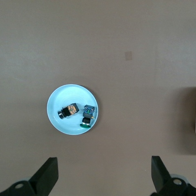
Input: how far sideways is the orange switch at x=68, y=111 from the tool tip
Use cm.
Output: left: 15.6cm
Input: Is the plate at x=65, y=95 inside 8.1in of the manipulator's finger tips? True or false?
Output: false
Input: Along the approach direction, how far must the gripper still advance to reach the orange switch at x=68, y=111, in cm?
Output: 38.9cm
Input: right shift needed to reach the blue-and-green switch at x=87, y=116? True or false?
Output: false
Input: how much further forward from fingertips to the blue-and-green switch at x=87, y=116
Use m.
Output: 0.389m
